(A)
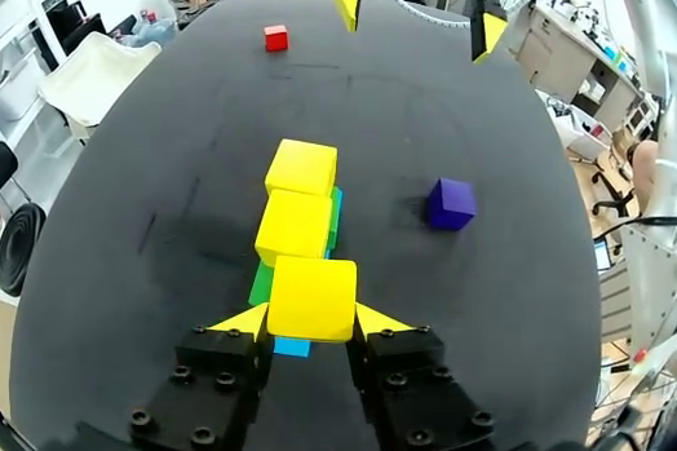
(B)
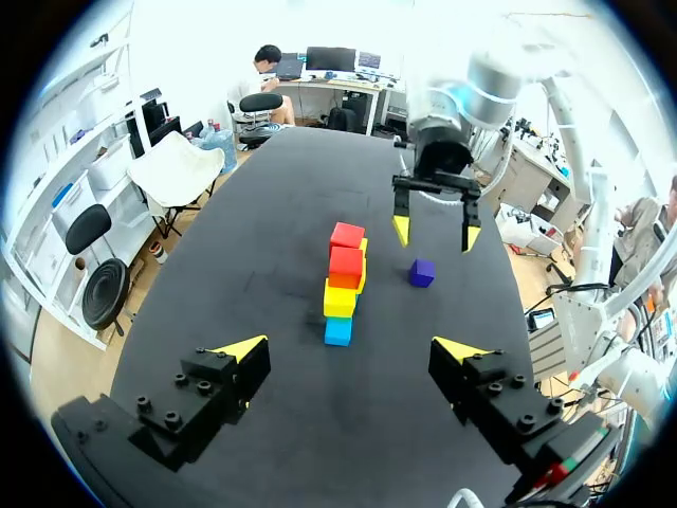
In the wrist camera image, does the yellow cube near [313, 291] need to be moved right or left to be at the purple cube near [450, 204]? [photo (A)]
right

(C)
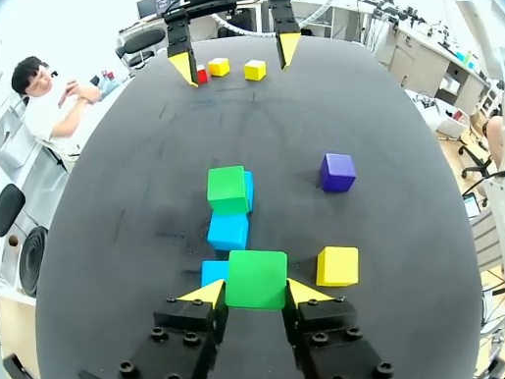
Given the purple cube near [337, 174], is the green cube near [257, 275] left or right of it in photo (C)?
left

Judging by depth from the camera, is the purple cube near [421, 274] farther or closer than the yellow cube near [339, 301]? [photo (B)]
farther

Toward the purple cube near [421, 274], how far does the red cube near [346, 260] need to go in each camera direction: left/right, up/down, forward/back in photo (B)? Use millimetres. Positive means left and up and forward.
-112, -23, +111

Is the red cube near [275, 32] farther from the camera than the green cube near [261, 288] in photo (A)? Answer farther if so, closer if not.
farther

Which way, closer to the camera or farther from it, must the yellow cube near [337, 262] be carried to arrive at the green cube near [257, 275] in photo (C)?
closer

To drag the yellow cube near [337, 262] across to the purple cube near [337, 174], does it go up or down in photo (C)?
up

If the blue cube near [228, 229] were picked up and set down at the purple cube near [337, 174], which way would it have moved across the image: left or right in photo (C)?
right

